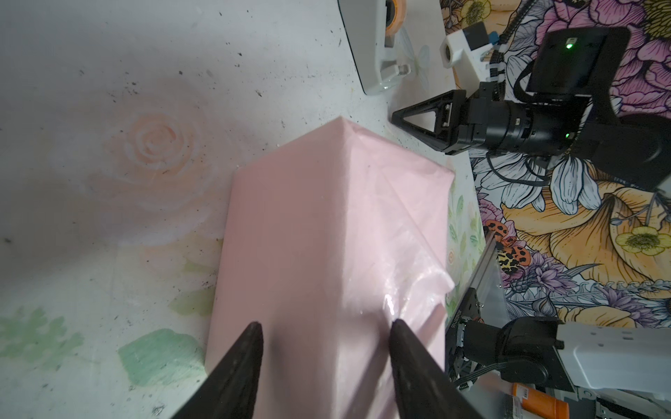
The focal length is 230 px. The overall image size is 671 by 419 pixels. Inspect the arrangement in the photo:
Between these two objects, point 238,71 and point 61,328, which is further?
point 238,71

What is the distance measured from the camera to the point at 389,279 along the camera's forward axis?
90 millimetres

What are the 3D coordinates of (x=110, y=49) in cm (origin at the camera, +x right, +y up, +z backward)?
(-13.0, 8.6, -14.1)

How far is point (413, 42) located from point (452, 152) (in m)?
0.194

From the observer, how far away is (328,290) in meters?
0.079

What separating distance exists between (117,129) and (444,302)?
202 mm

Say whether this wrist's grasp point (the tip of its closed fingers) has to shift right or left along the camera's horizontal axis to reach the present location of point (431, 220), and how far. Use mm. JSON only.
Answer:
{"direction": "right", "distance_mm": 49}

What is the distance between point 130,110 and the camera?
0.479ft

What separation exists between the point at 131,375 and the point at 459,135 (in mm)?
344

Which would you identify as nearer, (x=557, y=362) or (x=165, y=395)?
(x=165, y=395)

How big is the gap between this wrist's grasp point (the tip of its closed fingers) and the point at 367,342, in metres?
0.020

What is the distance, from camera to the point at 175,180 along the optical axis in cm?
16.0

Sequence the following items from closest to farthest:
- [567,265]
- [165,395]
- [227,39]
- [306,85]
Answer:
[165,395] → [227,39] → [306,85] → [567,265]

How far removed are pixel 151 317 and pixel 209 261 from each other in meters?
0.044

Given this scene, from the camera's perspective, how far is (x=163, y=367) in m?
0.149

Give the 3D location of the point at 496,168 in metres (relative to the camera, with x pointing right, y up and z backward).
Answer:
(0.418, 0.076, -0.581)

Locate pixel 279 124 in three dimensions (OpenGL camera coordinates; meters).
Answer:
(-0.044, 0.066, -0.215)

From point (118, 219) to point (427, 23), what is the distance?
1.757ft

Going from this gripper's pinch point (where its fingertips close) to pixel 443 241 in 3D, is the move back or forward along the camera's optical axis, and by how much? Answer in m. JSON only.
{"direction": "forward", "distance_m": 0.021}

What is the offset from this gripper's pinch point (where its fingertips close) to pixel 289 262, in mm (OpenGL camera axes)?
(-15, 27, -3)

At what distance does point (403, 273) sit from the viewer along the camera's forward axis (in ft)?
0.311

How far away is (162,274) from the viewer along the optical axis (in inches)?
5.98

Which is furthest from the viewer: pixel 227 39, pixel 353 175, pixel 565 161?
pixel 565 161

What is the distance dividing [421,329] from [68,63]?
0.222 metres

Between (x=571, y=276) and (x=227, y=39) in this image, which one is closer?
(x=227, y=39)

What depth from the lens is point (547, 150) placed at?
0.938ft

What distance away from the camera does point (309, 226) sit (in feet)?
0.299
